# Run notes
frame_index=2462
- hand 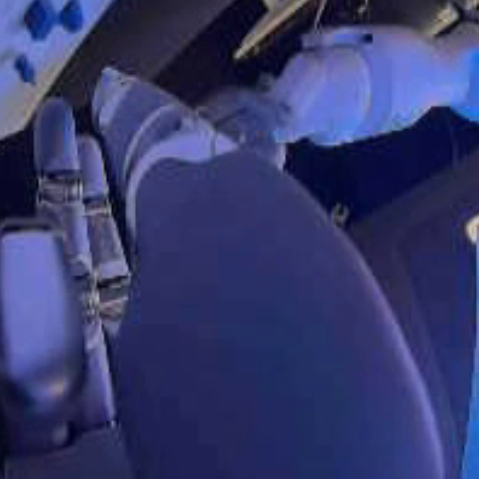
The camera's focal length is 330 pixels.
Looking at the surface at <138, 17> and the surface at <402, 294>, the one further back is the surface at <402, 294>.
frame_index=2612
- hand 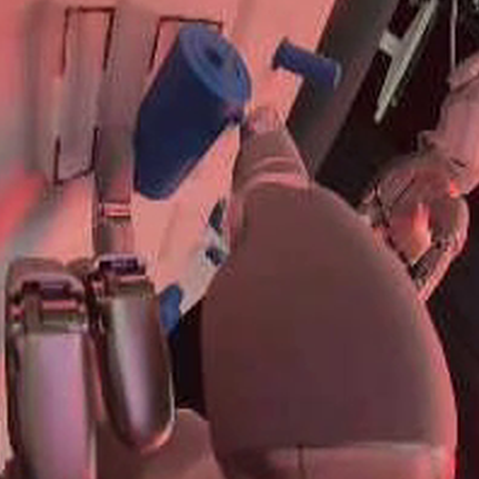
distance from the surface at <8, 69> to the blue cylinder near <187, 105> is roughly 6cm
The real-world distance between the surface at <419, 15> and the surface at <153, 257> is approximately 163cm.
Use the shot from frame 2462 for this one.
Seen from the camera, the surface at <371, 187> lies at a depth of 299cm.
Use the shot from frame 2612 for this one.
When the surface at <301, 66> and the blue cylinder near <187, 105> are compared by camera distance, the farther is the surface at <301, 66>.
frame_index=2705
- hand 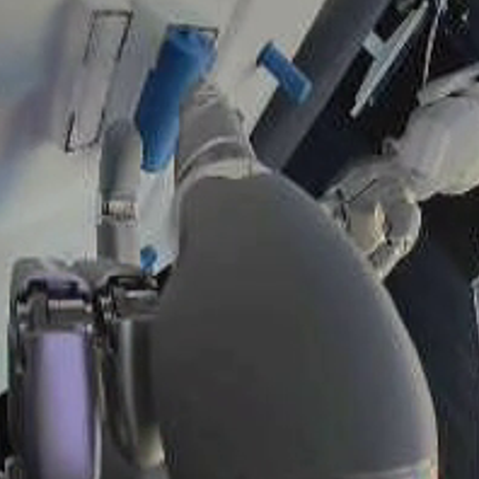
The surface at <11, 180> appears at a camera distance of 12cm.
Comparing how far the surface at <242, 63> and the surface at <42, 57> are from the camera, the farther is the surface at <242, 63>.
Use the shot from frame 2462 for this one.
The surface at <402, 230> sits 273cm from the camera.
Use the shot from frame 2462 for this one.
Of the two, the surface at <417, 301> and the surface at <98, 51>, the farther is the surface at <417, 301>.
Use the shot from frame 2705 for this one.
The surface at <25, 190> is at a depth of 13cm.
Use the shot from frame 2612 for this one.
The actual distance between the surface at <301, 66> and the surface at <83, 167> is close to 16cm.
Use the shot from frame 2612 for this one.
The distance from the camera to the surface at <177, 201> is 22cm.
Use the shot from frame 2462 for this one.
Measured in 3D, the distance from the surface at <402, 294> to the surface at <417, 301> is 13cm.
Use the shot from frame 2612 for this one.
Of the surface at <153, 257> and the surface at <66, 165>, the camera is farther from the surface at <153, 257>.
